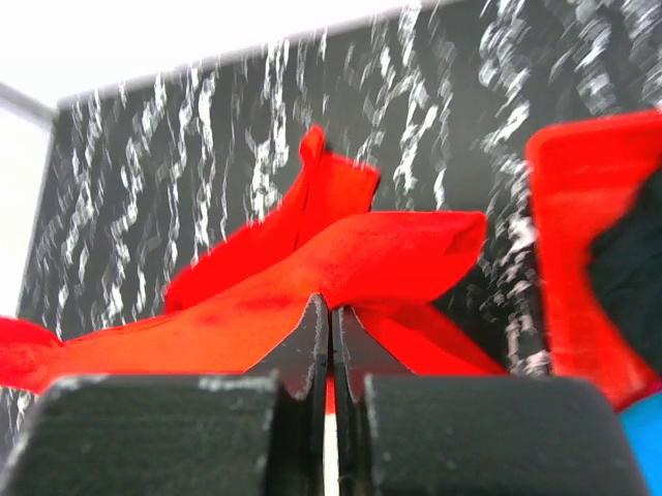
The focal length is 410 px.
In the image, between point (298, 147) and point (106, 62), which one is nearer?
point (298, 147)

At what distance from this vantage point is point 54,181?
0.77 meters

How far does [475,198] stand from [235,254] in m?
0.33

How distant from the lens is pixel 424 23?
0.56 metres

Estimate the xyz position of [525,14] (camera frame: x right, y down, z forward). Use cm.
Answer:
(24.5, -30.6, 51.5)

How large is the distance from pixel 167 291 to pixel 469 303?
435mm

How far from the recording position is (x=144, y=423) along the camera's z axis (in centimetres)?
3.2

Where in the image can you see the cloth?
(352, 258)

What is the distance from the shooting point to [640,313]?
1.217 feet

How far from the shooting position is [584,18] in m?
0.49

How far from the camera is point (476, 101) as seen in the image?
1.678ft

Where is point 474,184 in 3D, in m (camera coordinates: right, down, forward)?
(0.168, -0.082, 0.488)

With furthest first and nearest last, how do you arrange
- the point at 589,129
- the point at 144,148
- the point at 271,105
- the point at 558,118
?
the point at 144,148 > the point at 271,105 > the point at 558,118 > the point at 589,129

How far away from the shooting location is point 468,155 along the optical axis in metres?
0.50

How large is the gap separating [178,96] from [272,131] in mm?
219

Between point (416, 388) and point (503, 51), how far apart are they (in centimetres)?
59.0

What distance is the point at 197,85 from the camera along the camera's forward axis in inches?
27.31

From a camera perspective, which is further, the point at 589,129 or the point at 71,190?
the point at 71,190
